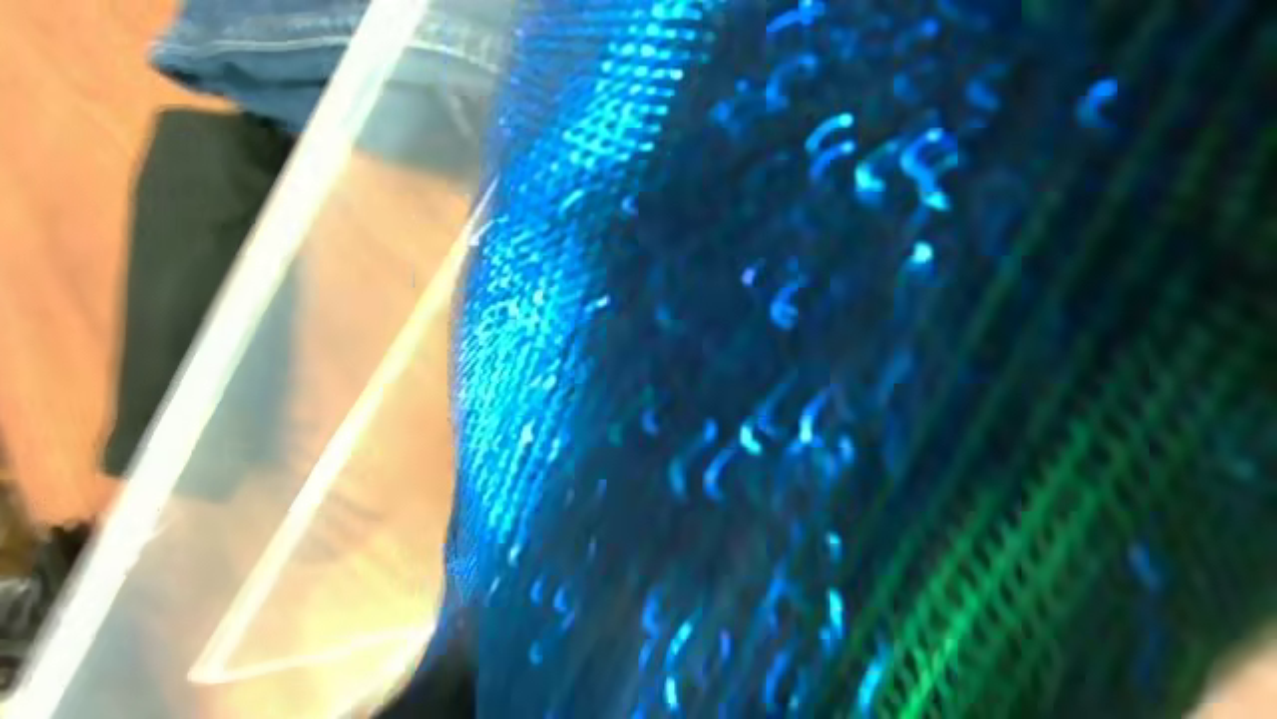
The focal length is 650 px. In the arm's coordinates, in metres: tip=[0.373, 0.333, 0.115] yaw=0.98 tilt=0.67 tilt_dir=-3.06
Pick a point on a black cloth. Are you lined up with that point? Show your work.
Black cloth: at (220, 150)
Spot straight below the gripper: (805, 495)
Offset right in the picture ≈ -0.279 m
Offset up in the picture ≈ 0.151 m
Picture right, in the arm's axes = (cos(yaw), sin(yaw)) = (cos(0.98), sin(0.98)) = (0.557, 0.830)
Picture up, in the arm's axes = (-sin(yaw), cos(yaw)) = (-0.830, 0.557)
Move = offset right × picture right + offset up × picture up = -0.279 × (0.557, 0.830) + 0.151 × (-0.830, 0.557) = (-0.281, -0.147) m
Target = tip + move = (0.373, 0.333) + (-0.281, -0.147) = (0.092, 0.186) m
Length of the move = √((-0.281)² + (-0.147)²) = 0.317 m
Lined up (within 0.02 m)? 0.317 ≥ 0.02, so no
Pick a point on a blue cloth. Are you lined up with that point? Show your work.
Blue cloth: at (250, 50)
Spot straight below the gripper: (805, 495)
Offset right in the picture ≈ -0.187 m
Offset up in the picture ≈ 0.157 m
Picture right, in the arm's axes = (cos(yaw), sin(yaw)) = (cos(0.98), sin(0.98)) = (0.557, 0.830)
Picture up, in the arm's axes = (-sin(yaw), cos(yaw)) = (-0.830, 0.557)
Move = offset right × picture right + offset up × picture up = -0.187 × (0.557, 0.830) + 0.157 × (-0.830, 0.557) = (-0.234, -0.068) m
Target = tip + move = (0.373, 0.333) + (-0.234, -0.068) = (0.139, 0.265) m
Length of the move = √((-0.234)² + (-0.068)²) = 0.244 m
Lined up (within 0.02 m)? 0.244 ≥ 0.02, so no
